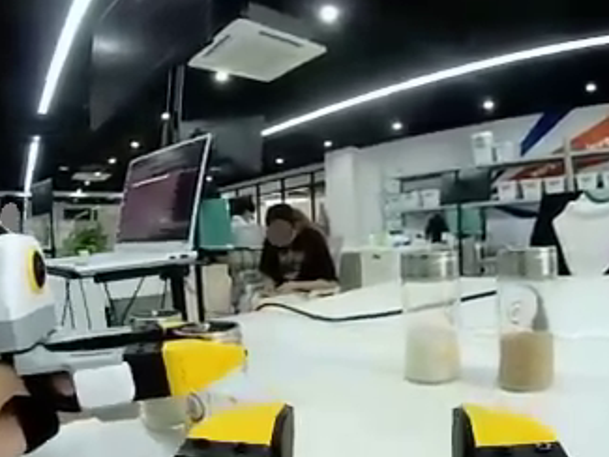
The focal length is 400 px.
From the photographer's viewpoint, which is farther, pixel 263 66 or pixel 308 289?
pixel 263 66

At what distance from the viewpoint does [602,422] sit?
0.622 ft

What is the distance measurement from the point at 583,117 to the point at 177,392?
559.0 cm

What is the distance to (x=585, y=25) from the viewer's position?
282.3 cm

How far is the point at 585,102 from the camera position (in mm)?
4099

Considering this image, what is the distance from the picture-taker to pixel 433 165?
548.7 cm

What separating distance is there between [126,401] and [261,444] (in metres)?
0.112

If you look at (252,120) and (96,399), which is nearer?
(96,399)

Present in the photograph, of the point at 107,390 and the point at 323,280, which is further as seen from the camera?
the point at 323,280

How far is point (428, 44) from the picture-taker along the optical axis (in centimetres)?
372.2

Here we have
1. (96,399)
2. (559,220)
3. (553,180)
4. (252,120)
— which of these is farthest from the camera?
(553,180)

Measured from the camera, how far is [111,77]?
3.111 ft

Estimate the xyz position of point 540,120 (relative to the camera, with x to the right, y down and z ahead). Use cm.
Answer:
(319.3, -151.9, 458.7)

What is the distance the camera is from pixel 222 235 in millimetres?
2025

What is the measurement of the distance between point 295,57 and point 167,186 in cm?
289.8

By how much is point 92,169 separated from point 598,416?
662.8 cm

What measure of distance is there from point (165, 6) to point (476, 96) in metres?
5.281

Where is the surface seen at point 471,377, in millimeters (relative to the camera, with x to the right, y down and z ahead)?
(154, 143, 332)

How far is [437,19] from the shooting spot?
3.252 meters

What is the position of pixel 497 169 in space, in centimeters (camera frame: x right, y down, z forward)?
(263.5, -83.1, 494.1)

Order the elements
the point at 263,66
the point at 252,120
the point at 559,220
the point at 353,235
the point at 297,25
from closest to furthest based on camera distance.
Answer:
the point at 559,220 → the point at 252,120 → the point at 297,25 → the point at 263,66 → the point at 353,235

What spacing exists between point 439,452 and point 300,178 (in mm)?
5839

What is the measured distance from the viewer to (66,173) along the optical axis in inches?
221.71
